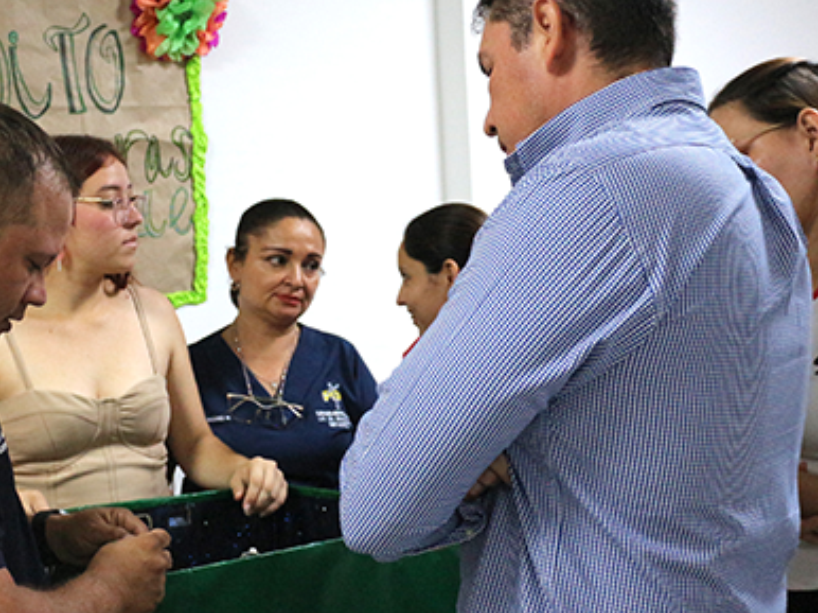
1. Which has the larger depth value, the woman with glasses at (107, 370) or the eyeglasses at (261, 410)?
The eyeglasses lies farther out.
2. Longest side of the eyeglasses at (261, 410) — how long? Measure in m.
It's 0.143 meters long.
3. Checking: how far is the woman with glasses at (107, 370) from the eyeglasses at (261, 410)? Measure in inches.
17.9 inches
